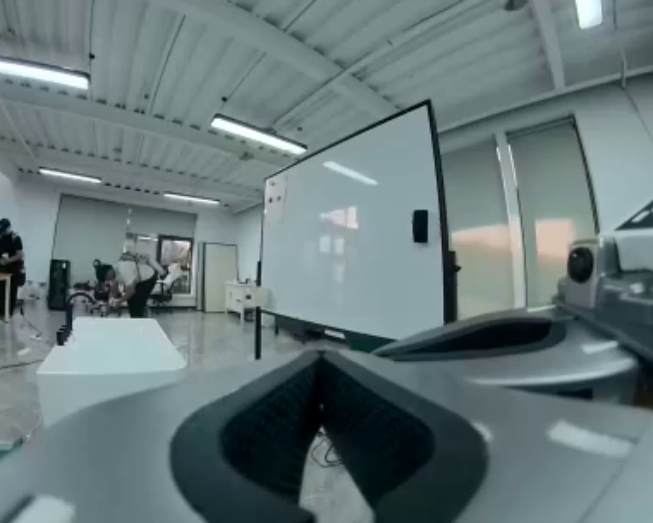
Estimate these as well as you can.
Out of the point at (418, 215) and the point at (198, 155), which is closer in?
point at (418, 215)
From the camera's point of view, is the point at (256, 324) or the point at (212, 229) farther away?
point at (212, 229)
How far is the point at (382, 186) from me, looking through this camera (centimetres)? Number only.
95
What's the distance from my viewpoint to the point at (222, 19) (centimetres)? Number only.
117
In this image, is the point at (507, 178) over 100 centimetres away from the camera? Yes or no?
Yes
